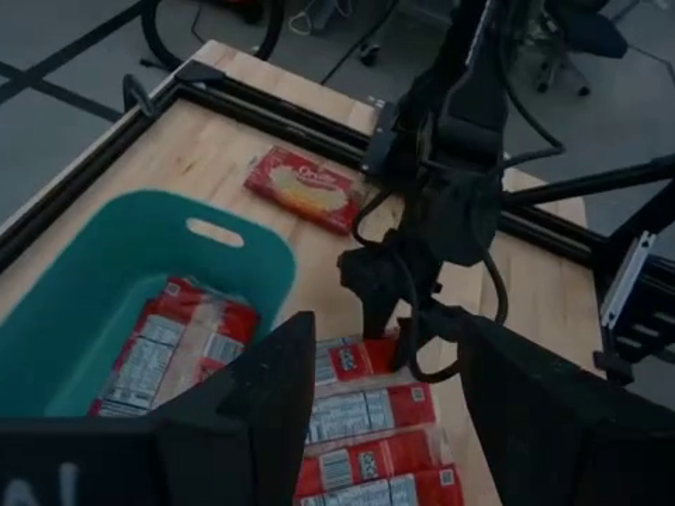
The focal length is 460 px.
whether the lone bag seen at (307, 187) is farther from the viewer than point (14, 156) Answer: no
